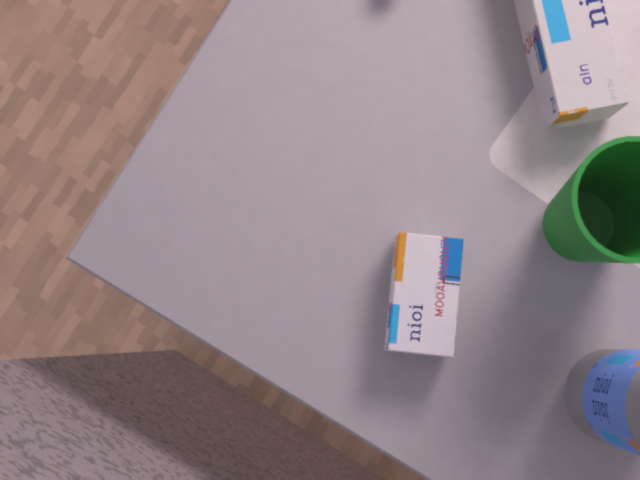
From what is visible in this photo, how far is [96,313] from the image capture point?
1339 millimetres

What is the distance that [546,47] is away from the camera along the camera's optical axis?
1.818 ft

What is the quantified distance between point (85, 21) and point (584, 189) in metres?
1.030

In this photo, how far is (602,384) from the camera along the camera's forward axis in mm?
497

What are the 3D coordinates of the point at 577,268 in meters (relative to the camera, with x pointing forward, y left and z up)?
(0.578, -0.169, -0.019)

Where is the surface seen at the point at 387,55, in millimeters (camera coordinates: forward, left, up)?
(595, -46, 125)

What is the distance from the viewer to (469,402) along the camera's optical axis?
568mm

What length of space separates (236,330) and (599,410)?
9.01 inches

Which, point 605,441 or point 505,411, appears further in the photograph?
point 505,411

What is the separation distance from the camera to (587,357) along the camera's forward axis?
0.561 meters

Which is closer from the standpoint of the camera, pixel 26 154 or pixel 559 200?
pixel 559 200

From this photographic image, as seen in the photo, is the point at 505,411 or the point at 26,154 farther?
the point at 26,154

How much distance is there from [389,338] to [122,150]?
91.9 centimetres

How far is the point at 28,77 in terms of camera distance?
4.531 feet

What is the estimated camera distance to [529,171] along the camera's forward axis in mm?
585

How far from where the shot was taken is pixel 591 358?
551mm

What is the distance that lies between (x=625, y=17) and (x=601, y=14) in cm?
5.1

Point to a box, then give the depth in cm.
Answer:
(424, 294), 54.4 cm
